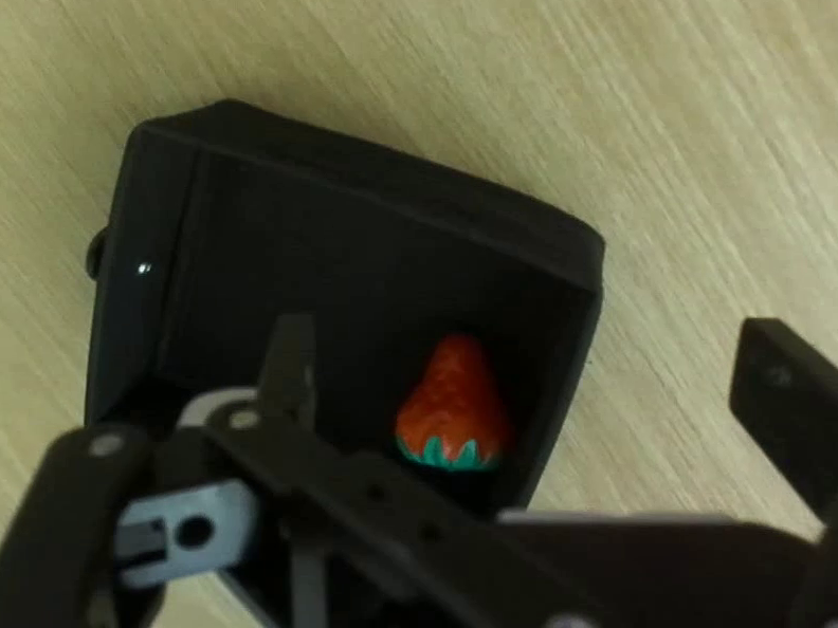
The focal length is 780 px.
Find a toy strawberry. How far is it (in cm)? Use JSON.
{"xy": [453, 403], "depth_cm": 30.2}
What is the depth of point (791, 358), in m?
0.138
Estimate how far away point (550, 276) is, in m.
0.306
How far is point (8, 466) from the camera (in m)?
0.414
